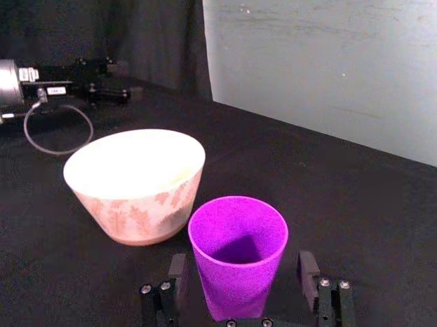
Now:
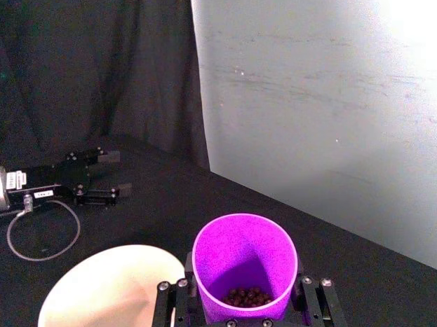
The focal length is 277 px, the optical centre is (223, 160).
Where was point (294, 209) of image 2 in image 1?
[301, 126]
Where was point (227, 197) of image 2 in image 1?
[234, 118]
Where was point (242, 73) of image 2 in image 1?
[248, 11]
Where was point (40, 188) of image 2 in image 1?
[53, 83]
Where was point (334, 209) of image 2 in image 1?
hidden
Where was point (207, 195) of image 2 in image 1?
[214, 117]
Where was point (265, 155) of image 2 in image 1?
[270, 98]
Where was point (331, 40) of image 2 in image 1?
out of view
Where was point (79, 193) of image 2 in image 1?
[91, 90]
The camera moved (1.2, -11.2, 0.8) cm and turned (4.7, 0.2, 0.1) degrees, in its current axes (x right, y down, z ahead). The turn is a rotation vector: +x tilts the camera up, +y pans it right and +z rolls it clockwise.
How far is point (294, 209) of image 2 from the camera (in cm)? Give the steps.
Same point in image 1: (301, 126)
Lens distortion: small
With the camera's turn undone = (301, 126) rotated by (-4.7, -0.2, -0.1) degrees = (299, 149)
Shift in y = 149 - 209 = -60 px
Pixels from centre = 149 - 160 = -11 px
Depth = (focal length × move down - pixels from centre × move ahead) / shift = (277 × (-11.2) - (-11) × 0.8) / (-60) = (-3102.4 - (-8.8)) / (-60) = -3093.6 / (-60) = 51.6 cm
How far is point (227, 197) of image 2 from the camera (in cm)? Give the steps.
Same point in image 1: (234, 118)
Lens distortion: small
With the camera's turn undone = (234, 118) rotated by (-4.7, -0.2, -0.1) degrees = (233, 141)
Shift in y = 141 - 197 = -56 px
Pixels from centre = 141 - 160 = -19 px
Depth = (focal length × move down - pixels from centre × move ahead) / shift = (277 × (-11.2) - (-19) × 0.8) / (-56) = (-3102.4 - (-15.2)) / (-56) = -3087.2 / (-56) = 55.1 cm
